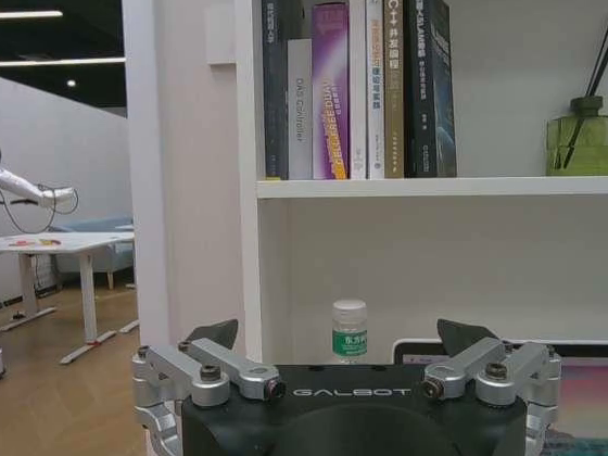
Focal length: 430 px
Operator: What's the depth to pixel (x=266, y=157)? In centimeters, please.
Robot: 50.1 centimetres
Operator: Say the depth of pixel (x=591, y=219). In centimeters, please.
Robot: 64.4 centimetres
Operator: Pixel (x=258, y=15) is how far from the camera? In centimeters, please.
Robot: 46.5 centimetres
Operator: I'd like to know the distance between pixel (x=258, y=15) and pixel (x=147, y=123). In centimeters, please.
Robot: 32.1 centimetres
Operator: Figure out the depth difference between pixel (x=147, y=123) and the closer pixel (x=299, y=59)
In centimeters, please.
Robot: 19.8 centimetres
Operator: Report the depth value at pixel (x=144, y=303). In centimeters, please.
Robot: 72.9 centimetres
Operator: what depth is pixel (x=473, y=198) at
In centimeters, please.
Robot: 66.1 centimetres
